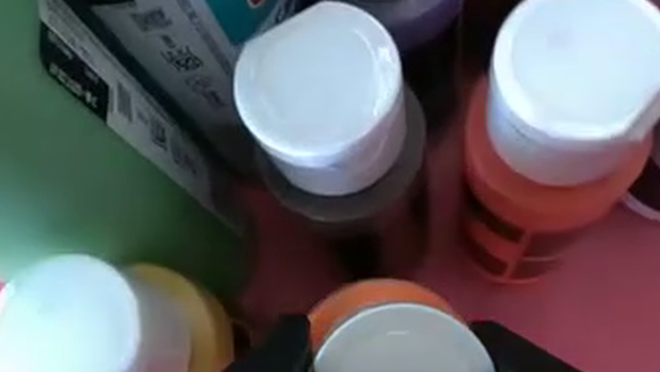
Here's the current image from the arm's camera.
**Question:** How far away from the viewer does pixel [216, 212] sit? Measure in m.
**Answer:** Its depth is about 0.155 meters.

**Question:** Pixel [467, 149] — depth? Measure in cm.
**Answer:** About 12.1 centimeters.

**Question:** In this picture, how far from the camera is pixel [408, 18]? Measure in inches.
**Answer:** I'd say 5.2 inches.

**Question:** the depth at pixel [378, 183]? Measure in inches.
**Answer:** Roughly 4.7 inches.

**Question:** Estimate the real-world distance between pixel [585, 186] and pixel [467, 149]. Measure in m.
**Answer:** Estimated: 0.022 meters.

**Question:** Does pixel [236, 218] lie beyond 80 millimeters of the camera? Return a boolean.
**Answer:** True

